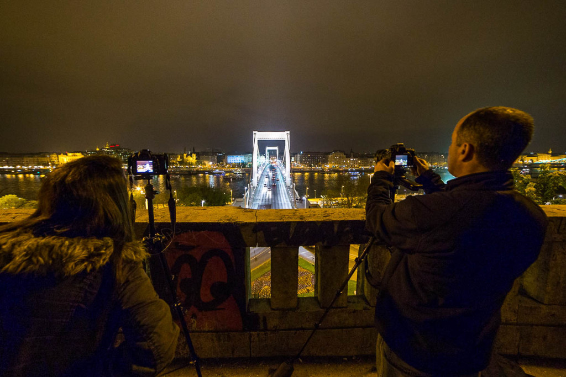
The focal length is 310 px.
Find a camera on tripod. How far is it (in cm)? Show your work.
Position in the image: (147, 164)
Edge pixels: (127, 164), (168, 164)
Size in pixels = 168 - 127 = 41 px
Actual size: about 13.9 cm
Depth = focal length * actual size / size in pixels = 310 * 13.9 / 41 = 105.1 cm
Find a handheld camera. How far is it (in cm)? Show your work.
Position in the image: (400, 164)
Edge pixels: (391, 146), (414, 190)
Size in pixels = sqrt((414 - 391)^2 + (190 - 146)^2) = 50 px
Actual size: about 16.2 cm
Depth = focal length * actual size / size in pixels = 310 * 16.2 / 50 = 100.4 cm
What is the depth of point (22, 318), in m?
0.608
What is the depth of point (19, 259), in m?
0.600
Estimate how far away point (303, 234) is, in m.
1.148
